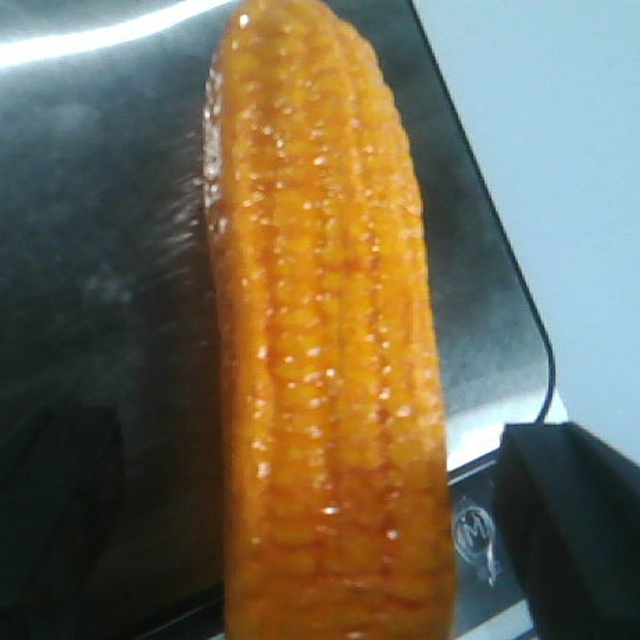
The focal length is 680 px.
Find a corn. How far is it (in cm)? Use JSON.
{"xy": [339, 576], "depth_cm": 10.5}
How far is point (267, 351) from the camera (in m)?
0.111
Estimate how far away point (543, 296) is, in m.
0.219
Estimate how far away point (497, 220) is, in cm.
17.5
